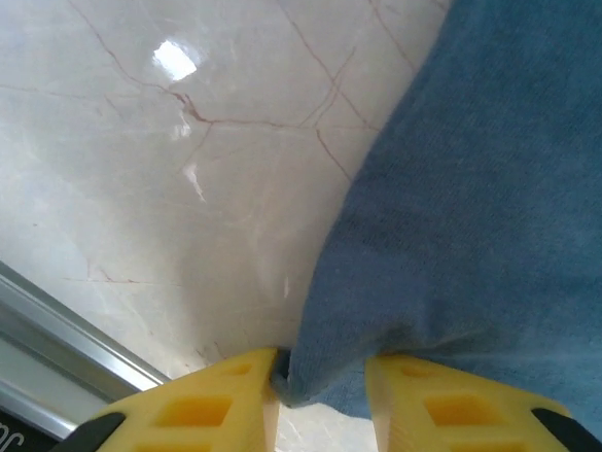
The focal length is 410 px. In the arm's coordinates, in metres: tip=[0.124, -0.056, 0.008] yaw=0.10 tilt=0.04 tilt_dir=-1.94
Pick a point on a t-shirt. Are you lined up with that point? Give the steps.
T-shirt: pixel (515, 174)
Spot straight below the gripper: (326, 369)
Offset right in the image ≈ 0.030 m
Offset up in the image ≈ 0.051 m
Image right, in the arm's axes = (cos(yaw), sin(yaw)) = (cos(0.10), sin(0.10)) = (0.995, 0.100)
Image up, in the arm's axes = (-sin(yaw), cos(yaw)) = (-0.100, 0.995)
Move = offset right × image right + offset up × image up = 0.030 × (0.995, 0.100) + 0.051 × (-0.100, 0.995) = (0.025, 0.054) m
Goal = tip + move = (0.124, -0.056) + (0.025, 0.054) = (0.149, -0.002) m
Distance to move = √(0.025² + 0.054²) = 0.060 m
Lined up (within 0.02 m)? 0.060 ≥ 0.02, so no
